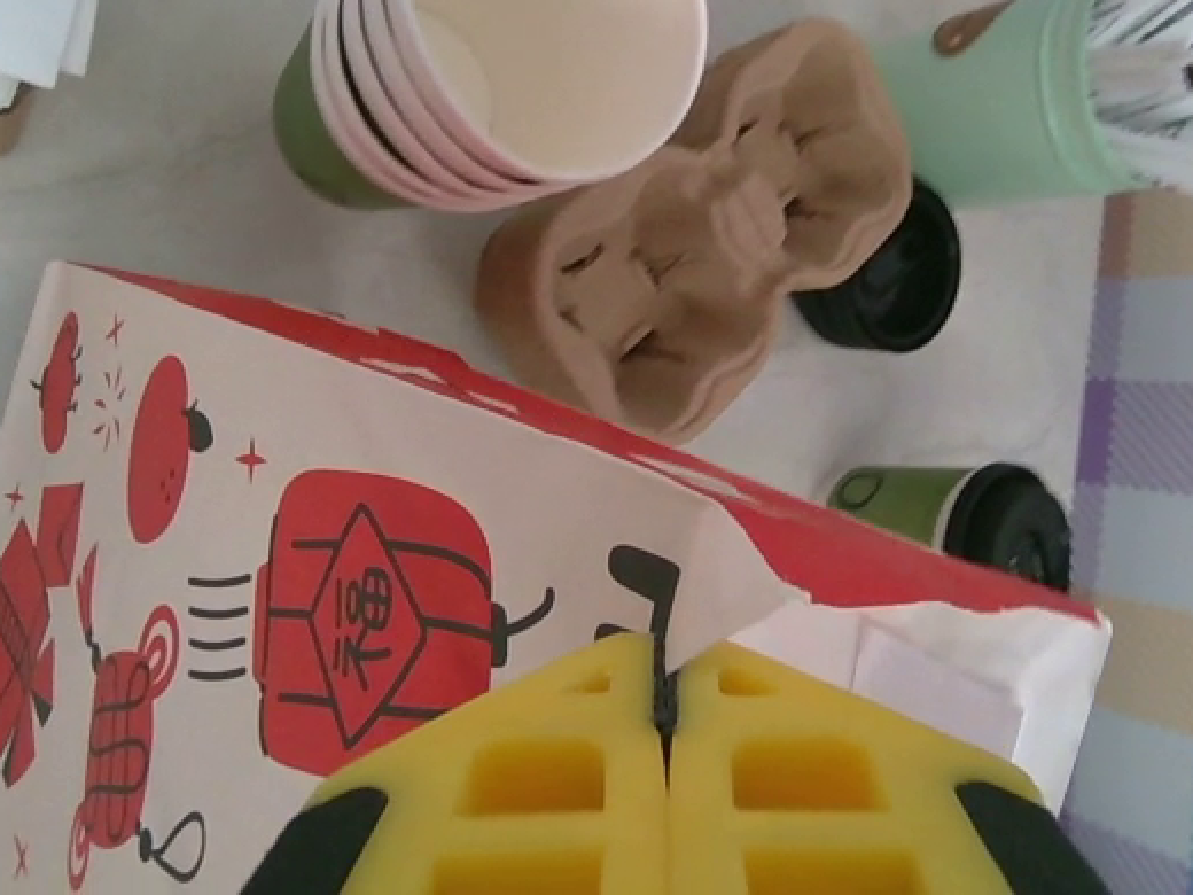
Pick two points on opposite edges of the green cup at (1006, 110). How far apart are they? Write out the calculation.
Real size ~ 9.8 cm
Endpoints: (990, 7), (1020, 199)
Size in pixels = sqrt((1020 - 990)**2 + (199 - 7)**2) = 194 px
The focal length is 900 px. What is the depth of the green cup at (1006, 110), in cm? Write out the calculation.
Depth = focal length * real size / size in pixels = 900 * 9.8 / 194 = 45.5 cm
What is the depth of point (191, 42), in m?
0.325
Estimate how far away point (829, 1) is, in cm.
52.3
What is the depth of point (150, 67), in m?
0.317
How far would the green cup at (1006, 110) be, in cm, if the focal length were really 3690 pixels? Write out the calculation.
Depth = focal length * real size / size in pixels = 3690 * 9.8 / 194 = 186.4 cm
